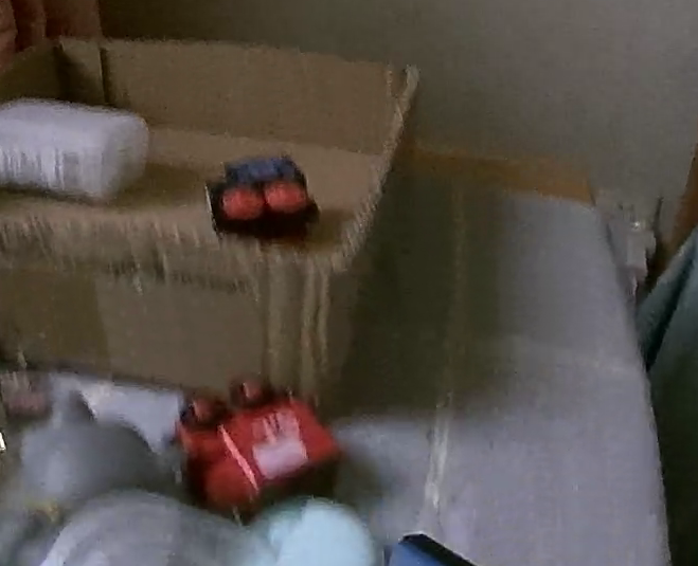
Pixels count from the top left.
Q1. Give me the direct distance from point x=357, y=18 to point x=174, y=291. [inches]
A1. 28.4in

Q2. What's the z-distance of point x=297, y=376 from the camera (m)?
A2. 0.304m

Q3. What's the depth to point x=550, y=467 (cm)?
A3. 31.6cm

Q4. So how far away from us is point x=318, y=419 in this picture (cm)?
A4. 31.6cm

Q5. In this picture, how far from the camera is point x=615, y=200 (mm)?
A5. 977mm

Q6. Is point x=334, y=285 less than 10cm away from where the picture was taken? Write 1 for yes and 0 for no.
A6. 0

